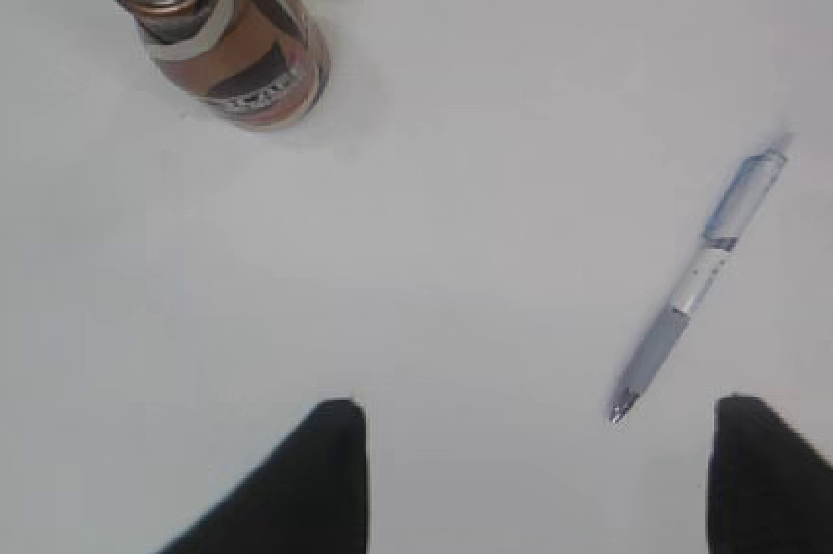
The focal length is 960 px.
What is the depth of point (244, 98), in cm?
36.2
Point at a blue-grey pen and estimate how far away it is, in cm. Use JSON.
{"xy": [760, 170], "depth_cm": 42.1}
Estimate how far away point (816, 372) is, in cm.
42.2
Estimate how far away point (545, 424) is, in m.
0.416
